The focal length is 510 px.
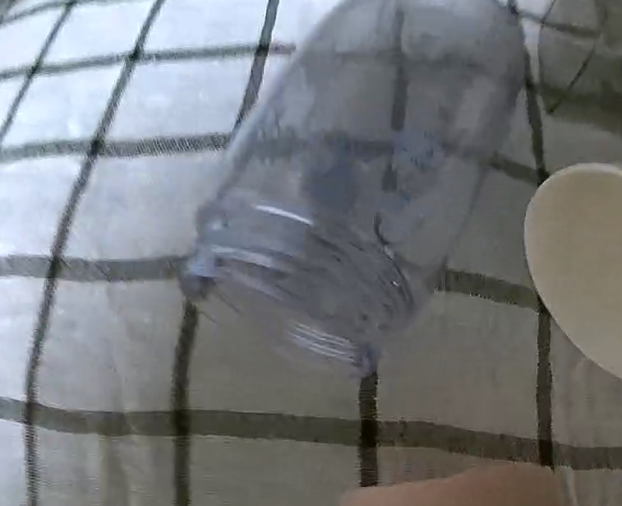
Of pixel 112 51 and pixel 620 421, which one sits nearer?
pixel 620 421

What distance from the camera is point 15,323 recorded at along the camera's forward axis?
172 millimetres

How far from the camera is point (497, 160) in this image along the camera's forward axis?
182 millimetres

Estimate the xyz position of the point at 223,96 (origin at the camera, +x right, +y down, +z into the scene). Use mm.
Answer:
(-38, -64, 199)

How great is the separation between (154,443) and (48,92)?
6.81 inches

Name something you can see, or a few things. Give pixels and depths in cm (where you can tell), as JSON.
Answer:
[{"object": "checked tablecloth", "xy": [17, 340], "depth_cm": 17.0}, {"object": "clear plastic jar", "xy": [354, 175]}]

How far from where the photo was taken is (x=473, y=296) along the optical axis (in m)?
0.164

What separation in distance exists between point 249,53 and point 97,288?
11.2cm

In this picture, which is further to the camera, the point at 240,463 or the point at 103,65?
the point at 103,65

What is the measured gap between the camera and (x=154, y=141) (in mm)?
194

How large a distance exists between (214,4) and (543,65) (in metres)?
0.153

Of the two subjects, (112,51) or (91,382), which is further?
(112,51)

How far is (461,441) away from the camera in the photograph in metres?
0.142

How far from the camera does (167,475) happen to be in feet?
0.477

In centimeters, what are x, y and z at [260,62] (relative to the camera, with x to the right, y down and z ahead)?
(-2.5, -8.1, 20.5)

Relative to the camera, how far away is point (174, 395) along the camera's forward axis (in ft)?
0.507

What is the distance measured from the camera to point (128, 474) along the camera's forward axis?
14.7cm

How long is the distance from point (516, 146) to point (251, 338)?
12.2cm
